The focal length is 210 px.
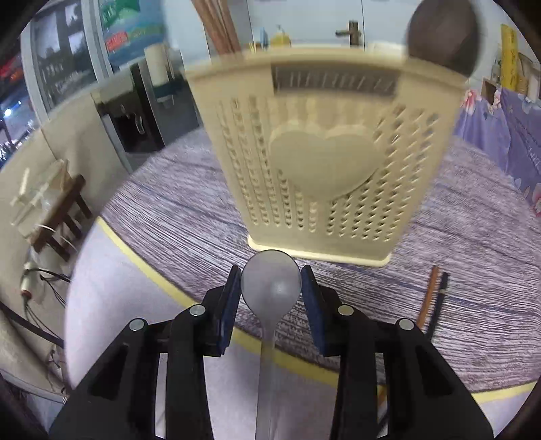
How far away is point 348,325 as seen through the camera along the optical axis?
0.223 feet

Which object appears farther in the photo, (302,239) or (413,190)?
(302,239)

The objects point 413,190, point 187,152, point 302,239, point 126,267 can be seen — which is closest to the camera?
point 413,190

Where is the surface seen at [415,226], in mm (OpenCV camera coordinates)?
(151, 8, 180)

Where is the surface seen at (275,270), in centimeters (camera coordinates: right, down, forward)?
(0.2, 3.0, 11.9)

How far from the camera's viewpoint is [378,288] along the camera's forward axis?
0.147 m

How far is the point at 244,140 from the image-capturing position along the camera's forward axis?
104 millimetres

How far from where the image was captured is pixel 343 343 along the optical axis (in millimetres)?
63

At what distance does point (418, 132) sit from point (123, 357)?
5.94 inches

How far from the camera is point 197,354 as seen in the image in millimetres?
56

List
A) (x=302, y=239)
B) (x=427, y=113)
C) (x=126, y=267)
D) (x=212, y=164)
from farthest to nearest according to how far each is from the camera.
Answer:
(x=212, y=164) > (x=126, y=267) > (x=302, y=239) > (x=427, y=113)

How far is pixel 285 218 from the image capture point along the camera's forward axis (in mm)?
149

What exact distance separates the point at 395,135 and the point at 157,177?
0.341 meters

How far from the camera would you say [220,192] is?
10.01 inches

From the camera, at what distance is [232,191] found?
0.142 m

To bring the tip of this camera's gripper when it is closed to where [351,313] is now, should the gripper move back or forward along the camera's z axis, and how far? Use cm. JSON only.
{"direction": "back", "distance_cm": 5.5}

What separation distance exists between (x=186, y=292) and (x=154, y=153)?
2.745 feet

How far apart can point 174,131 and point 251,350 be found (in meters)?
0.922

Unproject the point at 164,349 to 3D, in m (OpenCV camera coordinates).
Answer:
(-0.043, 0.053, 0.063)

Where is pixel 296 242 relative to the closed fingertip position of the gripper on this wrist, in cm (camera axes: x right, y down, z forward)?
(1.9, -1.7, 3.9)

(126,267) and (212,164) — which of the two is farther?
(212,164)

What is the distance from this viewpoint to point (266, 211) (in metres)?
0.148

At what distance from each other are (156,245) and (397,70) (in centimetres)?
25.3

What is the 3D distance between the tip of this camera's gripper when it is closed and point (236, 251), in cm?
7.2

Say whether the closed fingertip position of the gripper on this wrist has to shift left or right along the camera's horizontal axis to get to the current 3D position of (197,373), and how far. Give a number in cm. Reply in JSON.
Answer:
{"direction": "left", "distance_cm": 2.3}

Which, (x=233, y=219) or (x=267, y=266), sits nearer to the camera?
(x=267, y=266)

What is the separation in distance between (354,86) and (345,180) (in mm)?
51
